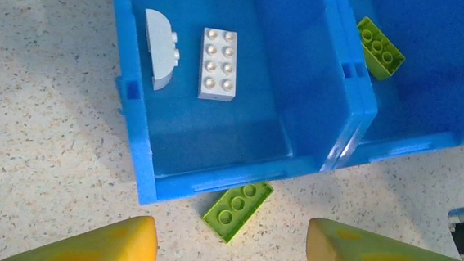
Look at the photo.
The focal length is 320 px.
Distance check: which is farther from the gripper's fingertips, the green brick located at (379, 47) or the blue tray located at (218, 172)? The green brick.
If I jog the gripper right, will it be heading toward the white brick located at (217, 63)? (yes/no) No.
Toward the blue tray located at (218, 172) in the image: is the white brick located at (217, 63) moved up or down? Down.
